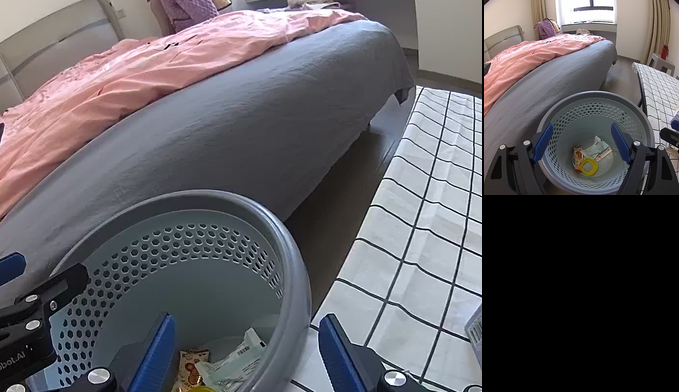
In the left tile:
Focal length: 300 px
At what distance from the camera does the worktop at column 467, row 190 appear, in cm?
The z-distance from the camera to the worktop at column 467, row 190 is 23.4cm.
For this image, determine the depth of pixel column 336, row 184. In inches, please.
From where the picture was taken, pixel column 336, row 184 is about 38.2in away.
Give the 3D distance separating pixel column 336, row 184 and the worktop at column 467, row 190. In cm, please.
The vector from pixel column 336, row 184 to the worktop at column 467, row 190 has a length of 74.4cm.
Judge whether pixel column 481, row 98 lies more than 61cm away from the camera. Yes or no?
Yes
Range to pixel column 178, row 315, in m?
Looking through the camera, pixel column 178, row 315 is about 0.383m away.
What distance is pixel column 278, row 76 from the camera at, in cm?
Pixel column 278, row 76 lies at roughly 54.1cm from the camera.
